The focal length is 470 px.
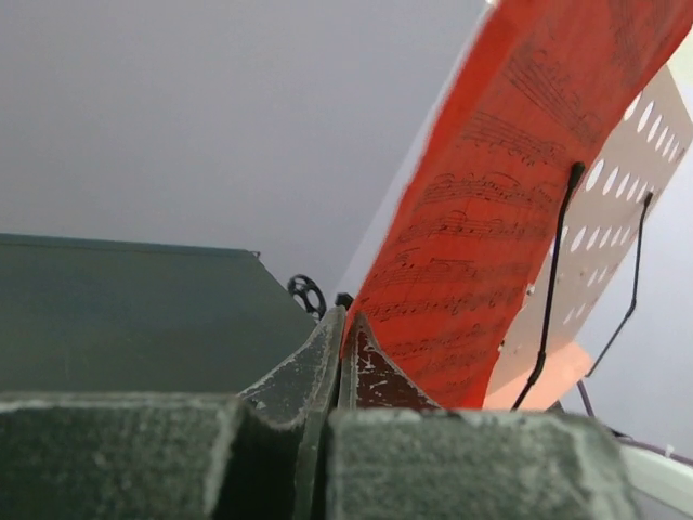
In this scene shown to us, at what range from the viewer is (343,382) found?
0.087 meters

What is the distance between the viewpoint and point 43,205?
1.657 ft

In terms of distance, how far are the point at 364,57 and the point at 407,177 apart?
1.152ft

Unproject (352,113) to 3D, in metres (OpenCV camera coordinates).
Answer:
(0.012, -0.257, 0.819)

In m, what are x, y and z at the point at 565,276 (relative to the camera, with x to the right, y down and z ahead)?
(0.168, 0.013, 0.349)

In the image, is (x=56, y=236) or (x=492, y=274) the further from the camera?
(x=56, y=236)

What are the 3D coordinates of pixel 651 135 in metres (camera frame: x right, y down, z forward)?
(0.219, -0.089, 0.324)

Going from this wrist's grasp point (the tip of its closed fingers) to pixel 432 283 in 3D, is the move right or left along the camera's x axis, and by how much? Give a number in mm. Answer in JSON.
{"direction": "right", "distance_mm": 31}

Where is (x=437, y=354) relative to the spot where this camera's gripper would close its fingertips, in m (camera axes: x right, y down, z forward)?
(0.041, 0.025, 0.062)

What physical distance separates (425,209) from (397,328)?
49mm

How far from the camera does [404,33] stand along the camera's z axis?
0.790 meters

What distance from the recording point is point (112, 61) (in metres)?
0.474

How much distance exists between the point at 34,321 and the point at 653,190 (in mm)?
565

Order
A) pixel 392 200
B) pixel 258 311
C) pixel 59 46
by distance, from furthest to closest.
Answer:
pixel 392 200 → pixel 258 311 → pixel 59 46

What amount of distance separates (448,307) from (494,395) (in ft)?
0.674

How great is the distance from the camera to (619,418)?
82.8 centimetres

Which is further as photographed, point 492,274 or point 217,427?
point 492,274

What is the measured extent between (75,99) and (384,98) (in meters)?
0.537

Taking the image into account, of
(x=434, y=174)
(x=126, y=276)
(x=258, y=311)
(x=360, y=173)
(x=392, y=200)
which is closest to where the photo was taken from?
(x=434, y=174)

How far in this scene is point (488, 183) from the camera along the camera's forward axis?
0.543 ft

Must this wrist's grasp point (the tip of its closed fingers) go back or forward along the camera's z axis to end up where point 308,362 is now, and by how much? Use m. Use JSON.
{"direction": "back", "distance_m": 0.052}

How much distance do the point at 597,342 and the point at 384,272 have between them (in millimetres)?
855

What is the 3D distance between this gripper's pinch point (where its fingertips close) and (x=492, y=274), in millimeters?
94

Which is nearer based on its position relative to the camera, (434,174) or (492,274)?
(434,174)

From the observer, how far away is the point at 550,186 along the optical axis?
0.711 feet

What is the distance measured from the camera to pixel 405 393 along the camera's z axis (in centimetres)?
8.1

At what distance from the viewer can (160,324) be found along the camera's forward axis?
46.5cm
